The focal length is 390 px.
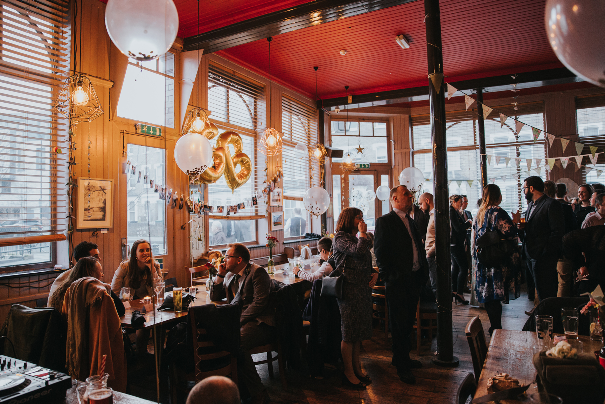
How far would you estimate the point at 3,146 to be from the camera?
3.79m

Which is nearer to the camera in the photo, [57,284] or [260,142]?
[57,284]

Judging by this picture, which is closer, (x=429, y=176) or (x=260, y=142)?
(x=260, y=142)

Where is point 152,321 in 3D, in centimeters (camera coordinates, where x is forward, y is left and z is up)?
(288, 112, -89)

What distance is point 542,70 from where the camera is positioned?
752cm

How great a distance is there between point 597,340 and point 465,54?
20.1 feet

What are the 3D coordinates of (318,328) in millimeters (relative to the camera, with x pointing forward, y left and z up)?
(3615, -145, -1178)

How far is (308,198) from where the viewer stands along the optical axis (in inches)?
274

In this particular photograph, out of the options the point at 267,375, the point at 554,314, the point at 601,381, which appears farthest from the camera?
the point at 267,375

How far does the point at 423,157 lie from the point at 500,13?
5.18 m

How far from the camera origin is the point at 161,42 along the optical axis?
193cm

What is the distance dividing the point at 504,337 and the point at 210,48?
5394mm

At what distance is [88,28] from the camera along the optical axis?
4.47 metres

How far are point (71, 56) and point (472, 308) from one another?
654 centimetres

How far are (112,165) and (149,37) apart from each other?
3144mm

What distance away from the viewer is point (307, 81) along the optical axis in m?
8.32

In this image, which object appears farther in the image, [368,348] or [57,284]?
[368,348]

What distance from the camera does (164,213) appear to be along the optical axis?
537 centimetres

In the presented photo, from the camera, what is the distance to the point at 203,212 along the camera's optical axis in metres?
5.88

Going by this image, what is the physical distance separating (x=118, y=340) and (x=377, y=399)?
208 centimetres

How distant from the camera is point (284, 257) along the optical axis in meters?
7.07

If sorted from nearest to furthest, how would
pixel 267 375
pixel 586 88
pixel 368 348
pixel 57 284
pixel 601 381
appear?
pixel 601 381
pixel 57 284
pixel 267 375
pixel 368 348
pixel 586 88

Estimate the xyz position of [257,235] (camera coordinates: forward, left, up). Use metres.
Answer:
(7.46, 0.88, -0.65)
